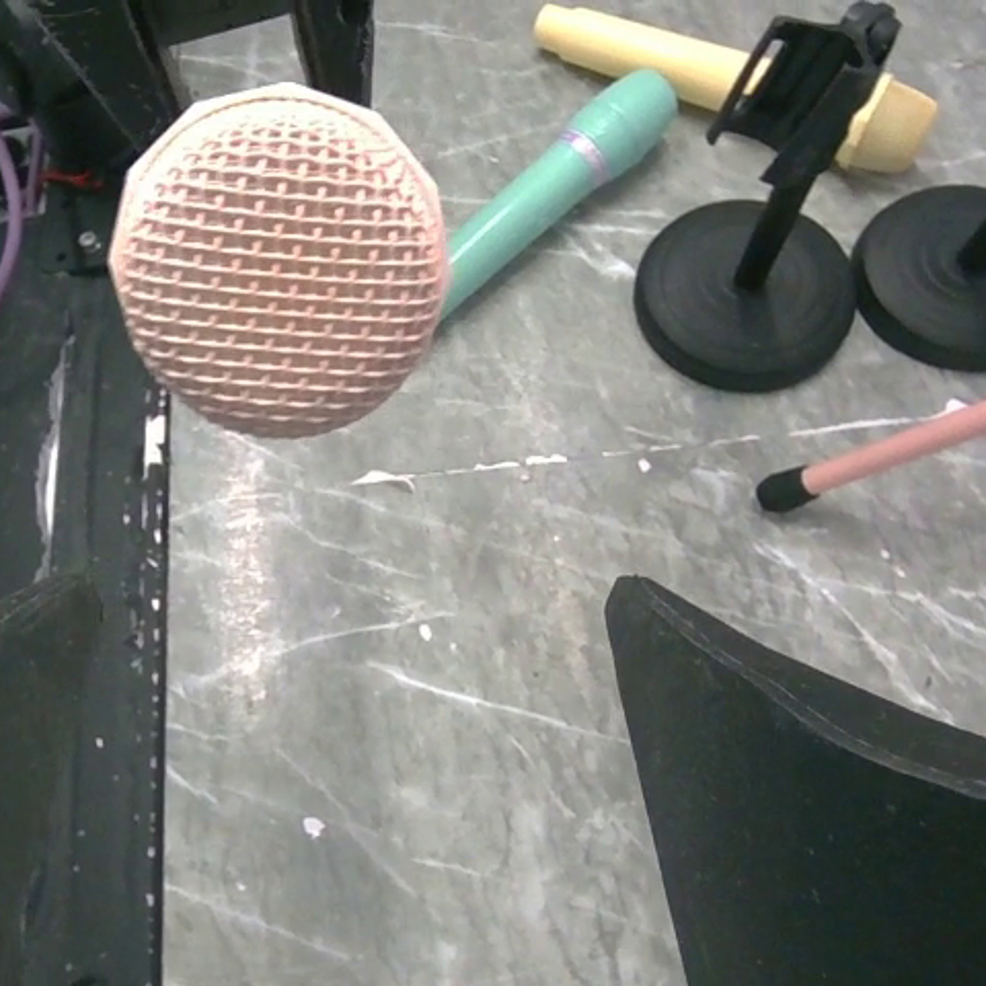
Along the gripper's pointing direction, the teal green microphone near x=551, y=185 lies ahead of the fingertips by 36.6 centimetres.
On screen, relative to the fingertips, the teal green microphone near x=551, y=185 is higher.
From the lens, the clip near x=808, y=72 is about 31.7 centimetres away.
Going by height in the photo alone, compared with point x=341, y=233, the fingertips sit lower.
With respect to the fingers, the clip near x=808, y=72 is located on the right.
